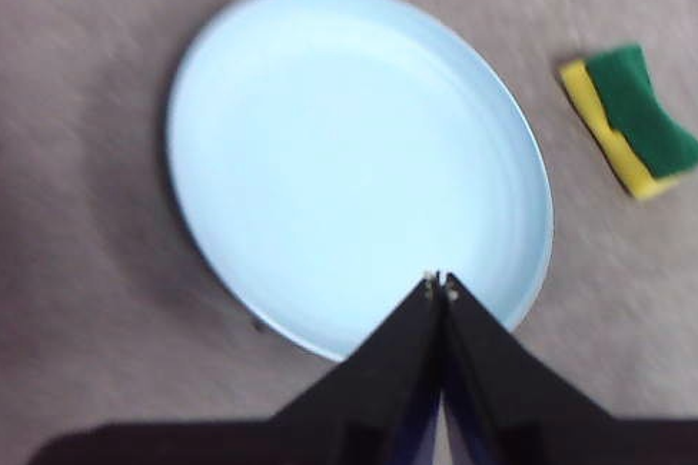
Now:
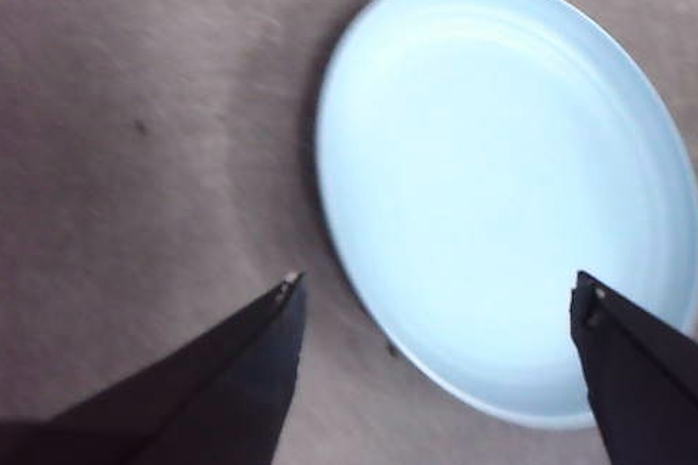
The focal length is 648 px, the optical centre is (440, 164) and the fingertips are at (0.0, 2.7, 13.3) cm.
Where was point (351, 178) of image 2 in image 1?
[208, 176]
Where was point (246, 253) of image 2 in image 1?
[104, 249]
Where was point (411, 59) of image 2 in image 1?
[265, 67]
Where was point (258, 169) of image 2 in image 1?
[114, 173]
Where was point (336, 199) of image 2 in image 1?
[192, 199]
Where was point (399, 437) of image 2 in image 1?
[267, 401]
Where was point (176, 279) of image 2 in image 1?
[33, 278]
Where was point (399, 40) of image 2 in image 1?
[252, 50]
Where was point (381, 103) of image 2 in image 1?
[235, 108]
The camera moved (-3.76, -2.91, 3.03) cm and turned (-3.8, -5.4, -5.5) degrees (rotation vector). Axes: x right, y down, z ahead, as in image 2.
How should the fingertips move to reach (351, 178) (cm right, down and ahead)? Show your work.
Same point in image 1: (208, 176)
Lens distortion: small
With the camera's turn undone = (208, 176) rotated by (3.8, 5.4, 5.5) degrees = (276, 114)
Parallax in x = 276 − 351 = -75 px
Pixels from centre = 276 − 440 = -164 px
Depth = (focal length × move right − pixels from centre × move ahead) ÷ parallax = (648 × (-3.76) − (-164) × 3.03) ÷ (-75) = (-2436.48 − (-496.92)) ÷ (-75) = -1939.56 ÷ (-75) = 25.9 cm
Right of the camera = (x − centre x) × depth ÷ focal length = (351 − 440) × 25.9 ÷ 648 = -3.6 cm
Down from the camera = (y − centre y) × depth ÷ focal length = (178 − 164) × 25.9 ÷ 648 = 0.6 cm
Offset = (right, down, depth) − fingertips = (-3.6, 0.6, 25.9) − (0.0, 2.7, 13.3) = (-3.6, -2.1, 12.6) cm
Between the fingers? no
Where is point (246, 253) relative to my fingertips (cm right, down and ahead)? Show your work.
Same point in image 1: (104, 249)
Lens distortion: small
With the camera's turn undone = (104, 249) rotated by (3.8, 5.4, 5.5) degrees = (175, 175)
Parallax in y = 175 − 253 = -78 px
Pixels from centre = 175 − 164 = 11 px
Depth = (focal length × move down − pixels from centre × move ahead) ÷ parallax = (648 × (-2.91) − 11 × 3.03) ÷ (-78) = (-1885.68 − 33.33) ÷ (-78) = -1919.01 ÷ (-78) = 24.6 cm
Right of the camera = (x − centre x) × depth ÷ focal length = (246 − 440) × 24.6 ÷ 648 = -7.4 cm
Down from the camera = (y − centre y) × depth ÷ focal length = (253 − 164) × 24.6 ÷ 648 = 3.4 cm
Offset = (right, down, depth) − fingertips = (-7.4, 3.4, 24.6) − (0.0, 2.7, 13.3) = (-7.4, 0.7, 11.3) cm
Between the fingers? no
